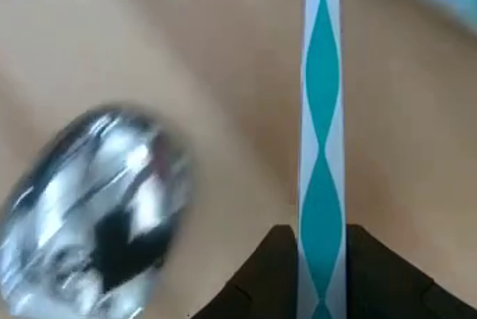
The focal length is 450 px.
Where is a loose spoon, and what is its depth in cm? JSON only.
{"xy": [91, 236], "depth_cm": 10.1}
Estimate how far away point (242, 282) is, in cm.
7.4
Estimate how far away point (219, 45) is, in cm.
10.8
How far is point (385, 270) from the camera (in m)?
0.079
